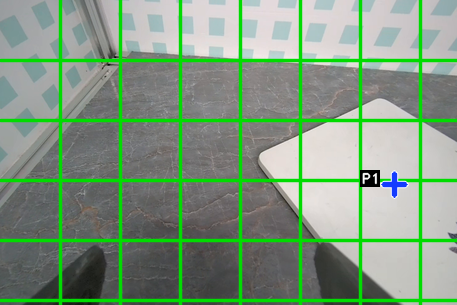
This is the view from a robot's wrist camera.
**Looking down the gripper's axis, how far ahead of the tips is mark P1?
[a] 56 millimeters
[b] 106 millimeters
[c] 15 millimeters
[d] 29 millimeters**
b

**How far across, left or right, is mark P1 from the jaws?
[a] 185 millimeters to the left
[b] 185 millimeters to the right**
b

